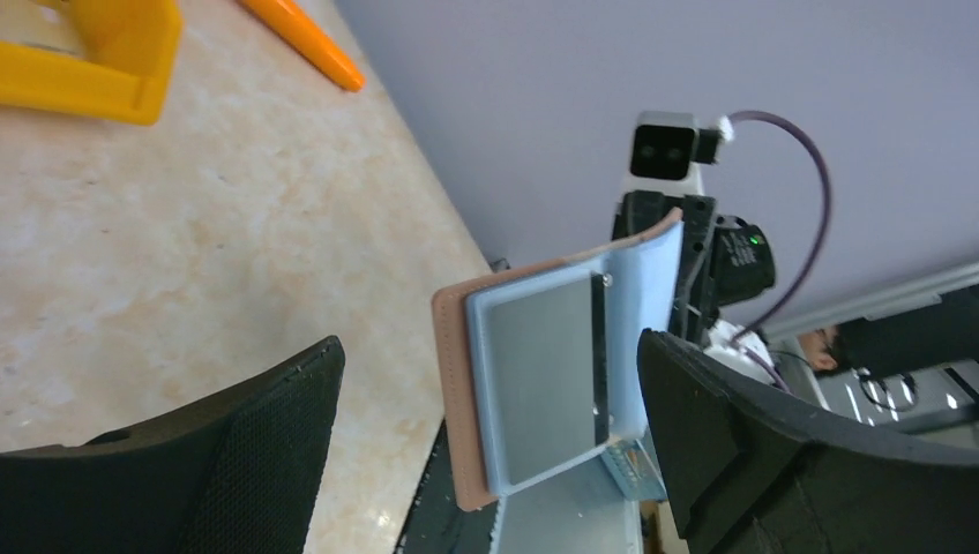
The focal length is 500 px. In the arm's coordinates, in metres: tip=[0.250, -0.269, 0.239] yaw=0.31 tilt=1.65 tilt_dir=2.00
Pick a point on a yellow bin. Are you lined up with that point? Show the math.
Yellow bin: pixel (55, 80)
Where the gripper would land if lowered straight down: (91, 513)
Offset right in the image ≈ -0.140 m
Offset up in the image ≈ 0.157 m
Image right, in the arm's axes = (cos(yaw), sin(yaw)) = (cos(0.31), sin(0.31)) = (0.952, 0.305)
Image up, in the arm's axes = (-sin(yaw), cos(yaw)) = (-0.305, 0.952)
Move = offset right · image right + offset up · image up = -0.140 · (0.952, 0.305) + 0.157 · (-0.305, 0.952) = (-0.181, 0.107) m
Target = tip + move = (0.250, -0.269) + (-0.181, 0.107) = (0.069, -0.162) m
Distance to move = √((-0.181)² + 0.107²) = 0.210 m
Lined up (within 0.02 m)? 0.210 ≥ 0.02, so no
